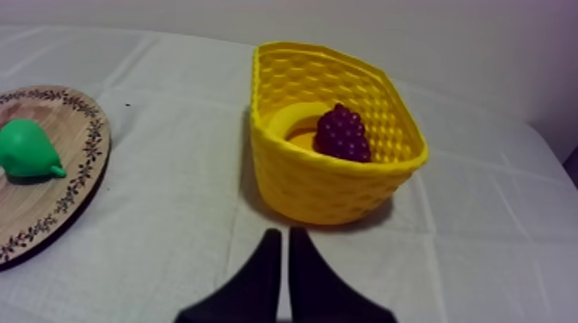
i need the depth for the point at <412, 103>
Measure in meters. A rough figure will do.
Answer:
0.60 m
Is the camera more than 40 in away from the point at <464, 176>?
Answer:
no
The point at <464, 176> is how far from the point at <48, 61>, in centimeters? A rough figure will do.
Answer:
71 cm
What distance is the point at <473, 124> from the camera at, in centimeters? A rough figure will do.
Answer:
62 cm
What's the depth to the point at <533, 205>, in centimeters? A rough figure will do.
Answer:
47 cm
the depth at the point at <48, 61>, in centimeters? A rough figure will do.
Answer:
43 cm
